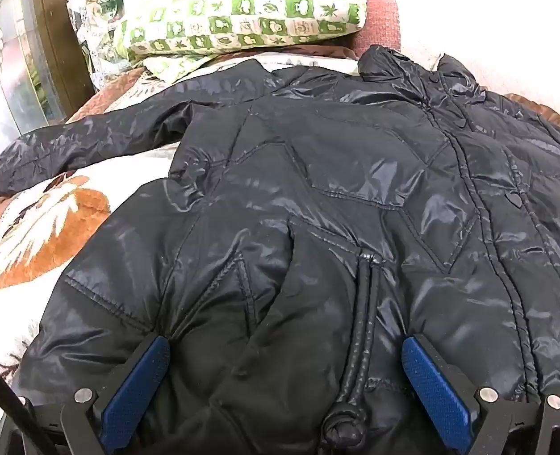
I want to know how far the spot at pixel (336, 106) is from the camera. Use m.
It's roughly 0.247m from the lens.

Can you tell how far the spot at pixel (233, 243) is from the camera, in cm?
Depth: 12.6cm.

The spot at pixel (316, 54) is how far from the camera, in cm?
Somewhere near 43.3cm.

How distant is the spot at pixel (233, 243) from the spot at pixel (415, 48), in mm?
Around 506mm, point to point.

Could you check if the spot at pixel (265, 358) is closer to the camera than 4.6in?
yes

